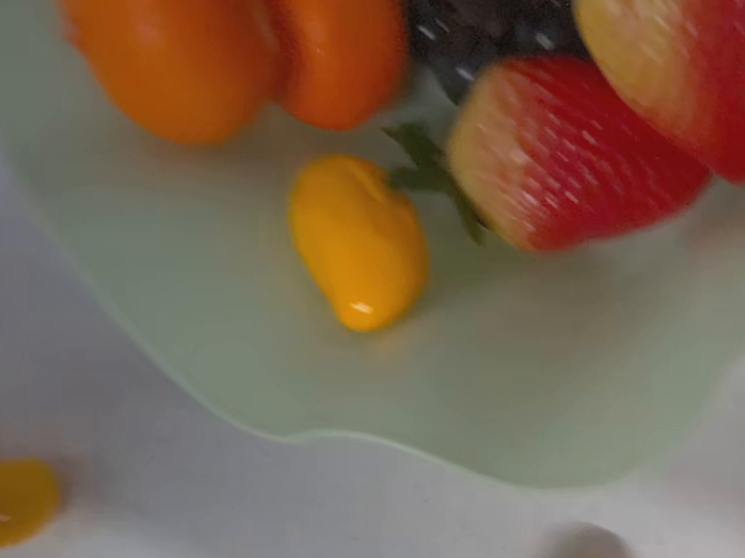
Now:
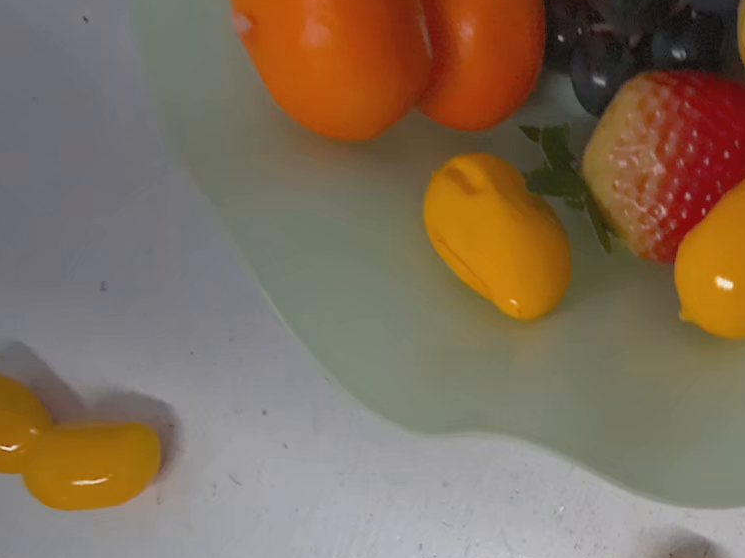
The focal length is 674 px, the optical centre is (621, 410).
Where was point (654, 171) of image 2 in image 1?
[517, 160]
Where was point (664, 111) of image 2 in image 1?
[520, 98]
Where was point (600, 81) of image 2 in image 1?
[464, 73]
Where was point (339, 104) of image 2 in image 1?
[180, 112]
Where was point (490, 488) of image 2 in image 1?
[395, 497]
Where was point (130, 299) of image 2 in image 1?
[17, 331]
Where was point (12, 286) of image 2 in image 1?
out of view
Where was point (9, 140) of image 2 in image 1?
out of view
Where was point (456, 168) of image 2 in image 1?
[316, 171]
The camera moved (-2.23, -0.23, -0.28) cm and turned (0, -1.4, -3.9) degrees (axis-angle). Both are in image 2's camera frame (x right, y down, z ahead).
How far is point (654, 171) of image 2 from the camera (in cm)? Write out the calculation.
Match in image 1: (517, 160)
Lens distortion: small, but non-square pixels can throw off triangulation
Estimated depth: about 14.5 cm
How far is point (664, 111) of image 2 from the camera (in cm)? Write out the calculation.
Match in image 1: (520, 98)
Lens distortion: small, but non-square pixels can throw off triangulation
Estimated depth: about 14.4 cm
